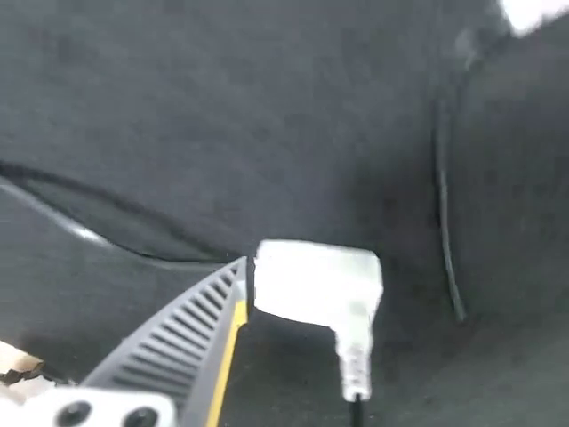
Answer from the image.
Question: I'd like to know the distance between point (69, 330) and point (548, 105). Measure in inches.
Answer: 10

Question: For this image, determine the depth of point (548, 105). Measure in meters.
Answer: 0.14

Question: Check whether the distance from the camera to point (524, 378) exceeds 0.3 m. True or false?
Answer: False.

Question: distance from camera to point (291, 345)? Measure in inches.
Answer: 8

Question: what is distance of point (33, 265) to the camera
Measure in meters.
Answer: 0.20

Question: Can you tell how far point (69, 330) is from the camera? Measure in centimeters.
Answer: 22

